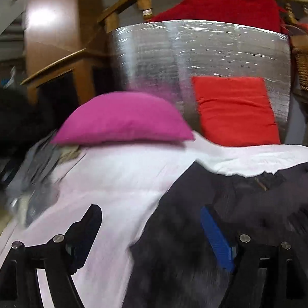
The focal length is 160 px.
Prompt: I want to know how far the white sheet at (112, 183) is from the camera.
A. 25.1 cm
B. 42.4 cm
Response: B.

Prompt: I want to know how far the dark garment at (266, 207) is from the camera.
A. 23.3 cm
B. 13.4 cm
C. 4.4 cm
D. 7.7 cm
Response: A.

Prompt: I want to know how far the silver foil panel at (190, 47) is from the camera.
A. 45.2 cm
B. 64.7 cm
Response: B.

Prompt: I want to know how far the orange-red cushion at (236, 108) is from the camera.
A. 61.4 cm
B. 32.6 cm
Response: A.

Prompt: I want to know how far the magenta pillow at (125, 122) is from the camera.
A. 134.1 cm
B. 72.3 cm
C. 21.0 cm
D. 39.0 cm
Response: D.

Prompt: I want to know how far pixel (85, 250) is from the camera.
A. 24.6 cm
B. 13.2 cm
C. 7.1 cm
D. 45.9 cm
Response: C.

